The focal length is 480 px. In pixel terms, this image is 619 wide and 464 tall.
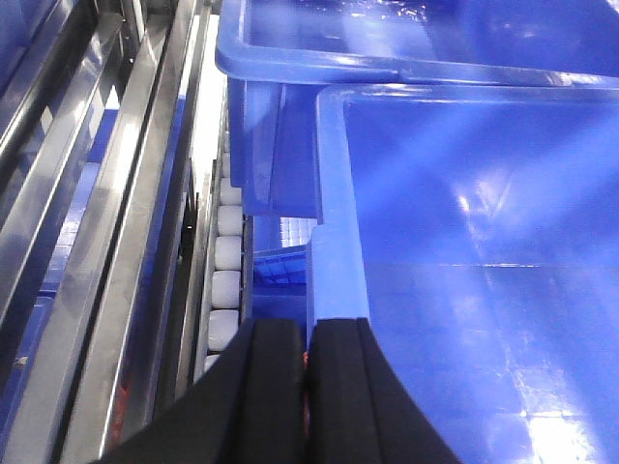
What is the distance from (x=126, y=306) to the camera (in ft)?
1.178

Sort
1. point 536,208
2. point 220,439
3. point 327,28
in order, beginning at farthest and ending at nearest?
1. point 327,28
2. point 536,208
3. point 220,439

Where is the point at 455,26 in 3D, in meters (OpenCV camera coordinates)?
(0.240, -0.279, 0.725)

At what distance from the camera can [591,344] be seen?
15.37 inches

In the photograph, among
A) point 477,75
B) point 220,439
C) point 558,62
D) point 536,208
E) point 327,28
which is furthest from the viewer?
point 327,28

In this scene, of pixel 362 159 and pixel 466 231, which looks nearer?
pixel 362 159

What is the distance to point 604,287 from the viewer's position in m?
0.427

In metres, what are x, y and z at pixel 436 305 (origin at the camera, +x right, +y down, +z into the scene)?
(0.119, 0.080, 0.405)

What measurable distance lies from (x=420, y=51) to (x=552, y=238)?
359 millimetres

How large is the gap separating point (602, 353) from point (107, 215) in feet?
1.390

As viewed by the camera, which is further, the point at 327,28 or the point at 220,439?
the point at 327,28

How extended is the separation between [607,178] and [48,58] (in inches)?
22.64

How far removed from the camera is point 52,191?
42.8 cm

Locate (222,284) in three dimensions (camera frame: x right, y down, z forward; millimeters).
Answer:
(-66, 66, 433)

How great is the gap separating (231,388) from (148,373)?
0.307 meters

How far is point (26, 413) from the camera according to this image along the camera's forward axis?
0.961 feet

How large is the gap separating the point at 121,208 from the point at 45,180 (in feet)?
0.256

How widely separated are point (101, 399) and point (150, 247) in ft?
0.438

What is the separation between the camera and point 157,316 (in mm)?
391

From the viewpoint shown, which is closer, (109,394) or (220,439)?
(220,439)

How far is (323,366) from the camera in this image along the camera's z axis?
92mm

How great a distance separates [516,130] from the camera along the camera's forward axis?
0.324 metres

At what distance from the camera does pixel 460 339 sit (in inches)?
15.09
